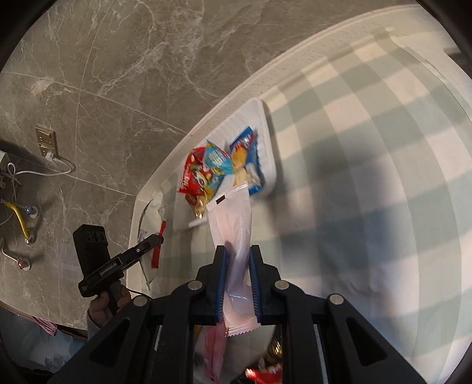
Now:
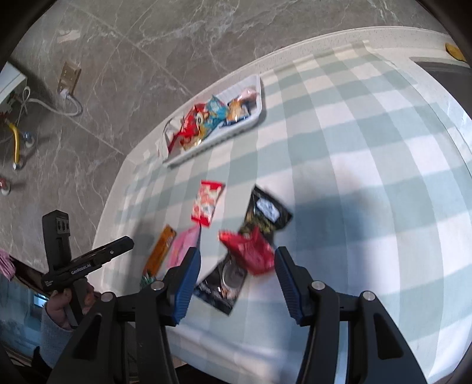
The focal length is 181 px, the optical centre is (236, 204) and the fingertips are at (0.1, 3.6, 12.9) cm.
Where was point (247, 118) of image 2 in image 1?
[261, 189]
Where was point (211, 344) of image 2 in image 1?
out of view
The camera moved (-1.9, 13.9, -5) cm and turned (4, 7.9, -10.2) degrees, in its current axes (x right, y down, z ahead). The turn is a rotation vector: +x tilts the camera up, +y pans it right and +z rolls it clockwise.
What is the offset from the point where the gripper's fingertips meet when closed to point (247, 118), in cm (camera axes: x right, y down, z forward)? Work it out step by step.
Same point in image 1: (261, 189)
Lens distortion: too large to triangulate
Depth by eye ≈ 26.4 cm
Right of the camera ≈ 1.8 cm
Down from the camera ≈ -13.6 cm
Offset = (right, down, depth) - fingertips = (1.8, -13.6, 26.4) - (0.1, 3.6, 12.9) = (1.7, -17.2, 13.5) cm
Would the fingertips close on that exact spot? no
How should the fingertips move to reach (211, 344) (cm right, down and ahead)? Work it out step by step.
Same point in image 1: out of view, so can't triangulate
Depth by eye ≈ 15.6 cm
Right of the camera ≈ -2.8 cm
Down from the camera ≈ 15.6 cm
Offset = (right, down, depth) - fingertips = (-2.8, 15.6, 15.6) - (0.1, 3.6, 12.9) = (-2.9, 12.0, 2.7) cm
Would the fingertips close on that exact spot? no
